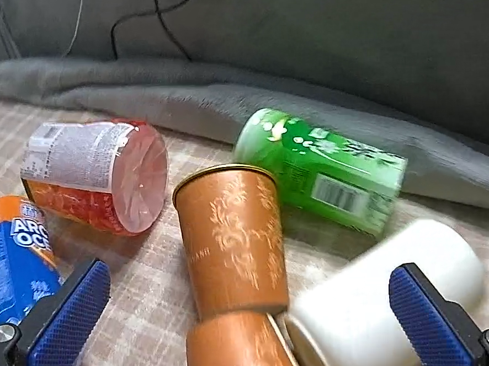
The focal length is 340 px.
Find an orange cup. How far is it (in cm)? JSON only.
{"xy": [226, 205], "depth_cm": 19.6}
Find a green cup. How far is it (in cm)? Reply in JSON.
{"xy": [330, 175], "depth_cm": 22.2}
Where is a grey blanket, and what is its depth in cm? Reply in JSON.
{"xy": [444, 51], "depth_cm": 23.0}
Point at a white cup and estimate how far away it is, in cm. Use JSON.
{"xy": [355, 352], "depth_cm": 12.8}
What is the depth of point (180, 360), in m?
0.19
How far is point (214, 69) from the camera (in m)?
0.33
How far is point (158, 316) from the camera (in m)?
0.21
